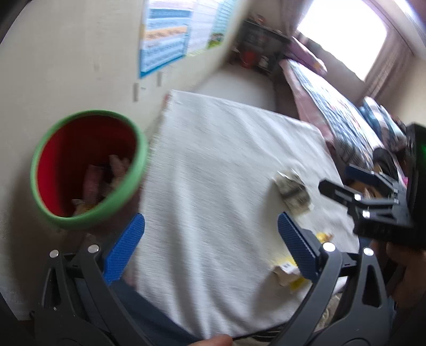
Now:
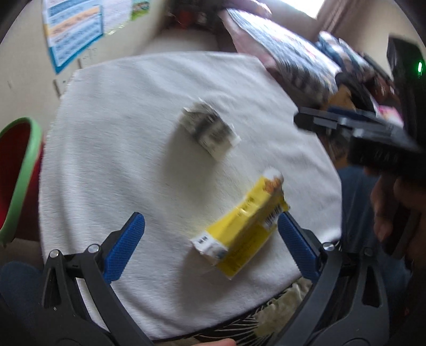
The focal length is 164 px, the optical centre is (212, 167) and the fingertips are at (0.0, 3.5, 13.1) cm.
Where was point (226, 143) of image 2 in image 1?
[306, 206]
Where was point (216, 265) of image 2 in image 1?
[286, 284]
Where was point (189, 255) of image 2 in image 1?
[269, 276]
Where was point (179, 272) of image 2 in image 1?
[259, 287]
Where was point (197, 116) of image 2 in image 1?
[291, 183]
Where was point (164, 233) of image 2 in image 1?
[257, 259]
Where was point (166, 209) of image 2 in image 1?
[261, 243]
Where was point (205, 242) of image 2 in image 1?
[288, 267]
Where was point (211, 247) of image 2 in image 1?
[292, 270]
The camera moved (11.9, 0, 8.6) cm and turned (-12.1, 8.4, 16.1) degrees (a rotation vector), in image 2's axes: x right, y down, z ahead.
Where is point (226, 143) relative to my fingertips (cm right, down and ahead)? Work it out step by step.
Match in image 1: (306, 206)
Lens distortion: too large to triangulate
Depth by eye ≈ 19.5 cm
Right of the camera = (x - centre x) · depth / focal length = (226 - 212) · 19.5 / 164 = 1.7 cm
Down from the camera = (y - centre y) · depth / focal length = (143 - 167) · 19.5 / 164 = -2.9 cm
Offset = (right, down, depth) - fingertips = (1.7, -2.9, 19.5) - (0.0, 3.5, 13.1) = (1.7, -6.4, 6.4) cm
Between the fingers? no
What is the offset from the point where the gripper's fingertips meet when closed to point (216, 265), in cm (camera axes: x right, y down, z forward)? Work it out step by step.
Match in image 1: (286, 284)
Lens distortion: too large to triangulate
Depth by eye ≈ 14.3 cm
Right of the camera ≈ 0.4 cm
Down from the camera ≈ 9.9 cm
Offset = (right, down, depth) - fingertips = (0.4, 9.9, 14.3) - (0.0, 3.5, 13.1) = (0.4, 6.4, 1.2) cm
Between the fingers? no
